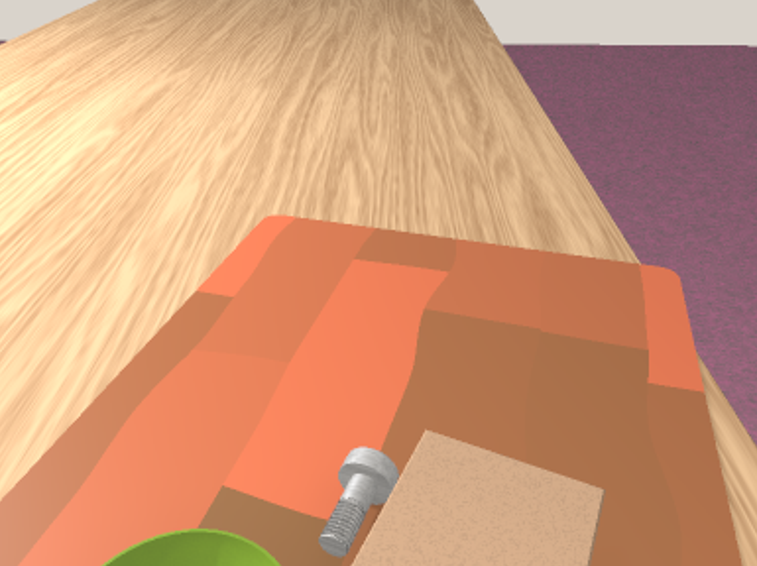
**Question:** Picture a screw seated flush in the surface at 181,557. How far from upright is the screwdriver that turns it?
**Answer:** approximately 51°

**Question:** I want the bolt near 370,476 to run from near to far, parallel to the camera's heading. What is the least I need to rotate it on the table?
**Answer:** approximately 20°

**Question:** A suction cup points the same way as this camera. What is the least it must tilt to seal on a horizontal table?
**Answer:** approximately 58°

